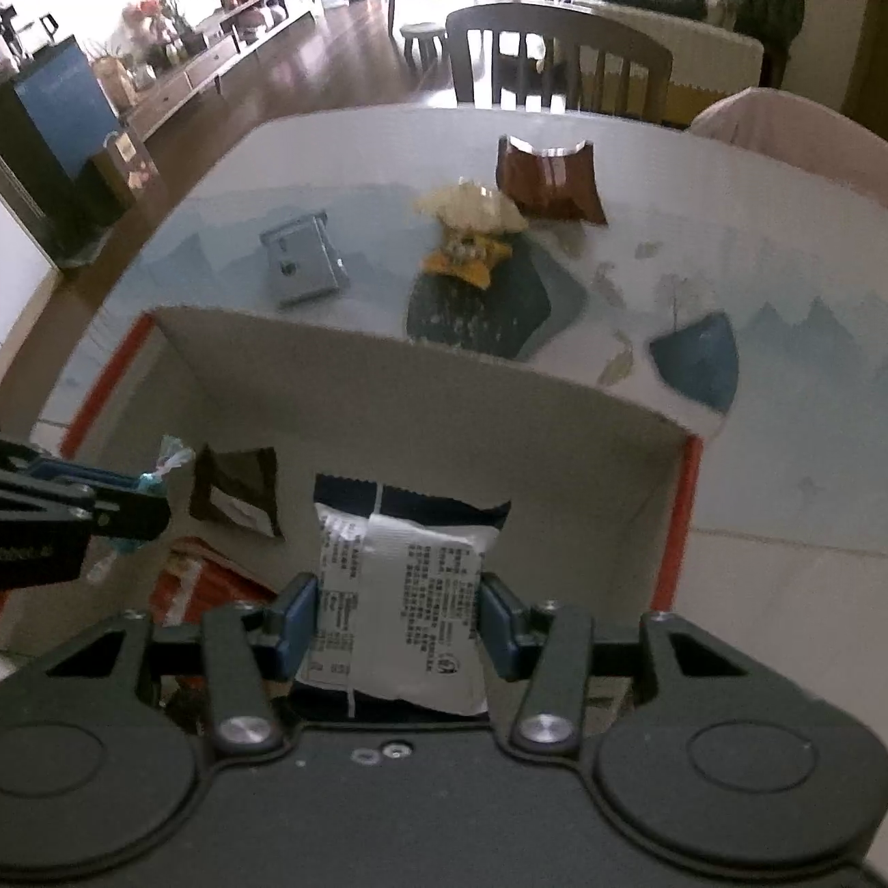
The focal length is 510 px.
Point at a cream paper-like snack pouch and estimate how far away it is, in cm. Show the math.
Location: (399, 568)
Edges: (389, 699), (412, 493)
Apparent span = √((412 - 389)² + (699 - 493)²) = 207 px
True span ≈ 6.1 cm
Depth = focal length × true span / apparent span = 510 × 6.1 / 207 = 15.0 cm
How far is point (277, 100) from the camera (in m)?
2.168
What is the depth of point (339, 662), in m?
0.134
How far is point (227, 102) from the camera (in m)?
2.260
